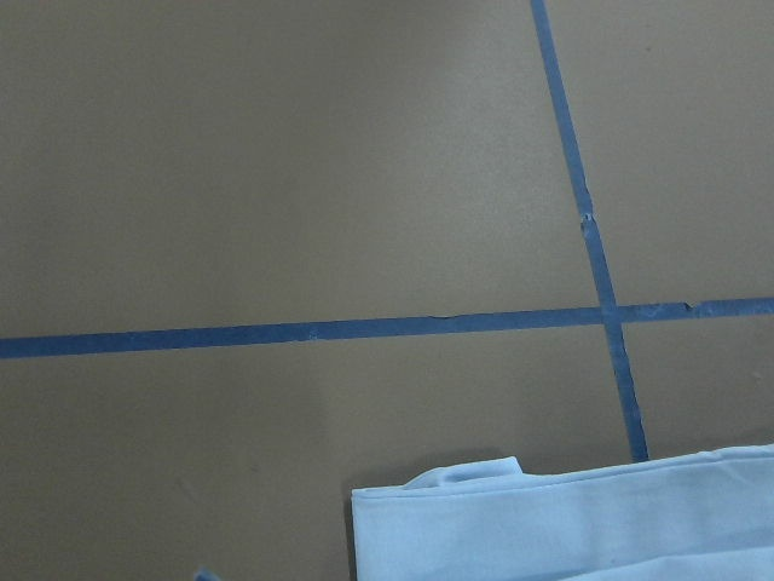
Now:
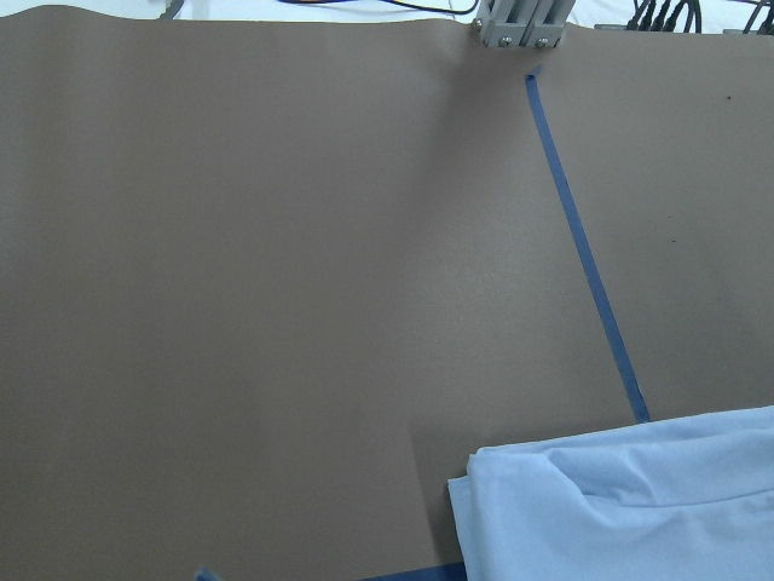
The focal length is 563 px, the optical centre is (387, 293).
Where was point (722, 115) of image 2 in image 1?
out of view
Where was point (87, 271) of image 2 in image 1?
[33, 35]
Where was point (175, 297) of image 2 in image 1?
[117, 63]
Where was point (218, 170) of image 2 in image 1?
out of view
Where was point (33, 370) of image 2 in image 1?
out of view
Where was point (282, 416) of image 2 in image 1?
[212, 177]
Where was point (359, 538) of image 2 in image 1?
[278, 287]
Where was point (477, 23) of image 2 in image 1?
out of view
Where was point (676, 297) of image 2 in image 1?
[642, 101]
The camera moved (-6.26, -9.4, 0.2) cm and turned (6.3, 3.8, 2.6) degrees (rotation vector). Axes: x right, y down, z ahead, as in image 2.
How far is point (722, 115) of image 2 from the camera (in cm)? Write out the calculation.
Match in image 1: out of view, so can't triangulate
Estimated depth ≈ 47.7 cm
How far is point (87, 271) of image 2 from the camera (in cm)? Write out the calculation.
Match in image 1: (33, 35)
Lens distortion: small
With the camera's turn undone = (33, 35) rotated by (-6.3, -3.8, -2.6) degrees = (-15, 114)
Disparity in y = 114 - 271 = -157 px
Pixels from centre = 114 - 293 = -179 px
Depth = (focal length * move down - pixels from centre * move ahead) / disparity = (563 * (-9.4) - (-179) * 0.2) / (-157) = (-5292.2 - (-35.8)) / (-157) = -5256.4 / (-157) = 33.5 cm
